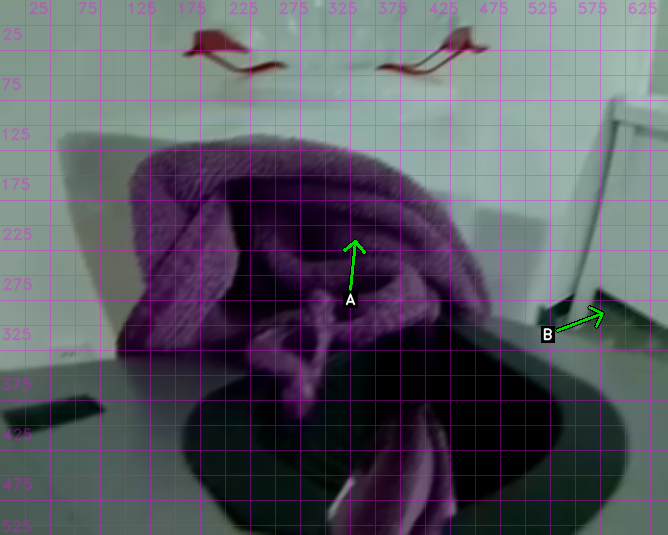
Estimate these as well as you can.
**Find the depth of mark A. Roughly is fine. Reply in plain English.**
Seen from the camera, mark A lies at a depth of 10 cm.

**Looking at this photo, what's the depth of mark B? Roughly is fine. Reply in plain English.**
Measured from the camera, mark B is 107 cm away.

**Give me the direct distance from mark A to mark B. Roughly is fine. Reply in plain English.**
Going straight from mark A to mark B covers 140 cm.

